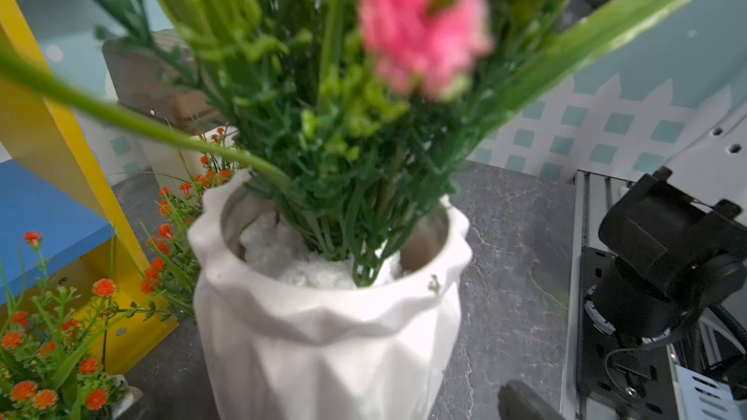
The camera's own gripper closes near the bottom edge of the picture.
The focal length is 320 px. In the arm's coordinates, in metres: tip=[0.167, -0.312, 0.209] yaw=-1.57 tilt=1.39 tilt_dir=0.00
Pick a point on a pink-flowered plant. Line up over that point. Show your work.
Pink-flowered plant: pixel (328, 368)
Going straight down, the gripper lands at: (335, 405)
Error right in the image: about -0.001 m
Error up in the image: about -0.007 m, after correcting for the viewing angle (in raw pixels, the point is above the landing spot)
Image right, in the arm's axes = (cos(yaw), sin(yaw)) = (cos(-1.57), sin(-1.57)) = (0.001, -1.000)
Image up, in the arm's axes = (-sin(yaw), cos(yaw)) = (1.000, 0.001)
Move = error right * image right + error up * image up = -0.001 * (0.001, -1.000) + (-0.007) * (1.000, 0.001) = (-0.007, 0.001) m
Target = tip + move = (0.167, -0.312) + (-0.007, 0.001) = (0.160, -0.311) m
Distance to move = sqrt((-0.007)^2 + 0.001^2) = 0.007 m
Already lined up (within 0.02 m)? 0.007 < 0.02, so yes
